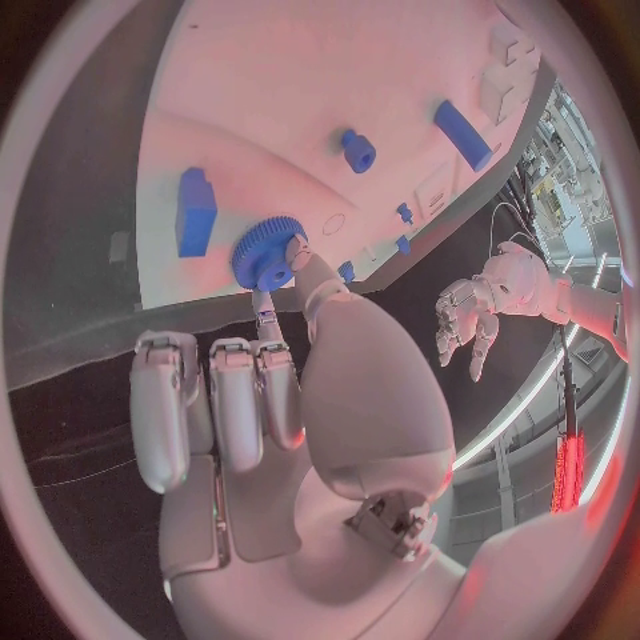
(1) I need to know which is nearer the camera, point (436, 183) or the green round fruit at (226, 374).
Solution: no green round fruit in this image
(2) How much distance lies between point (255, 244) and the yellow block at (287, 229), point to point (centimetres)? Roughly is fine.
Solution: not found
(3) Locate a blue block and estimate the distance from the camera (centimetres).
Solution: (198, 212), 5 cm
